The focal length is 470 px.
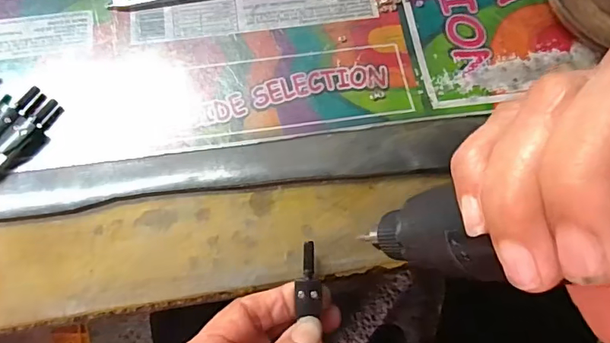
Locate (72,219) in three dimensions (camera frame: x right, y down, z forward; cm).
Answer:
(-12.6, 2.6, 24.8)

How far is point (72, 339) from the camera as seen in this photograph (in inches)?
30.49

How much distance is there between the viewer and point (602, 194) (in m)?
0.095

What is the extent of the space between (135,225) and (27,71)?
0.120 metres

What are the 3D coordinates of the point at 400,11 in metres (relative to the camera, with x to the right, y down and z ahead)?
(0.059, -0.101, 0.302)

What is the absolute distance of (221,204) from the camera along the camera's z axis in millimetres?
255

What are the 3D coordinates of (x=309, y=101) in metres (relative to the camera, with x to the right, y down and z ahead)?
(0.002, -0.041, 0.277)

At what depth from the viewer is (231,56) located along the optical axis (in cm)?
28.6

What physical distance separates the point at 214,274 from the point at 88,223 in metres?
0.074

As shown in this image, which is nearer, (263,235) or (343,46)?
(263,235)

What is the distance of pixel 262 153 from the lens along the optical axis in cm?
26.2

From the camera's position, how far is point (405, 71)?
287mm

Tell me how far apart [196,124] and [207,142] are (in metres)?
0.014

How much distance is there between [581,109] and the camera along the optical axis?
100 mm

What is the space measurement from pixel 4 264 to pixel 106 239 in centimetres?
5.4

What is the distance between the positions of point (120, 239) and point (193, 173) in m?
0.052

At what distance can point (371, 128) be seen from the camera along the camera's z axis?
271mm

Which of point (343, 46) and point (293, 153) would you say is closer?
point (293, 153)

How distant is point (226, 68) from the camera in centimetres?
28.3

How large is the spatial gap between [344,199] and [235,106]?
8.3 cm
